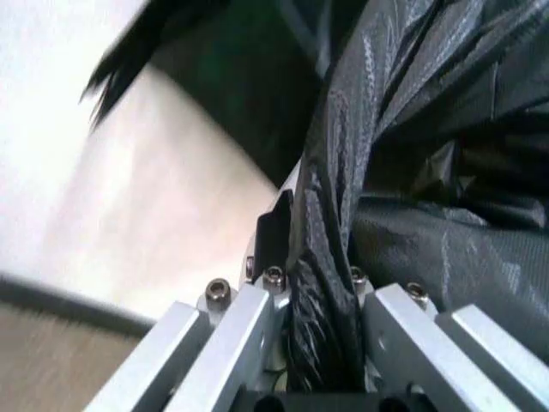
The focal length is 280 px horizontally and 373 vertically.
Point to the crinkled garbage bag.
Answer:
(428, 172)

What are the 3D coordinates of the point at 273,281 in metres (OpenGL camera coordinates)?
(0.000, -0.019, -0.094)

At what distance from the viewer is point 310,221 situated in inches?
3.63

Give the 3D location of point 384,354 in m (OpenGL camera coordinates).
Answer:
(0.033, -0.033, -0.080)

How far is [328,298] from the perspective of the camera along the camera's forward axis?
0.289 feet

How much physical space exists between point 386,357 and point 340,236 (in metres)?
0.03

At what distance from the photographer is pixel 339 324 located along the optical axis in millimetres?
88

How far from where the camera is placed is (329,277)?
0.09 meters

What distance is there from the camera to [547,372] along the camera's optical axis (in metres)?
0.06

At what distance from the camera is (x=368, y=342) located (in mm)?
89

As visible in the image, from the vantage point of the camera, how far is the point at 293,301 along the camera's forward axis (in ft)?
0.30

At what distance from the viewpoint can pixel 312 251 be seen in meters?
0.09
